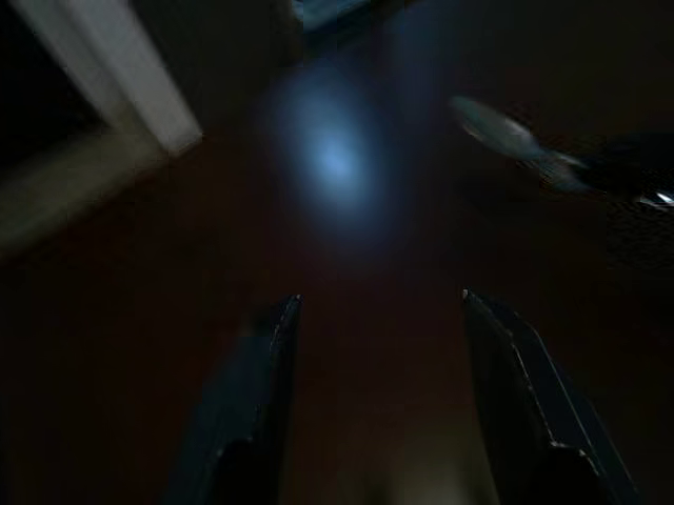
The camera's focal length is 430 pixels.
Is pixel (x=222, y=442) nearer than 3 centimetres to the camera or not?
No.
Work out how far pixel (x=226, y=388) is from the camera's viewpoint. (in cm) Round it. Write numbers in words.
Seven centimetres.
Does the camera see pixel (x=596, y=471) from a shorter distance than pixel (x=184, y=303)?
Yes.
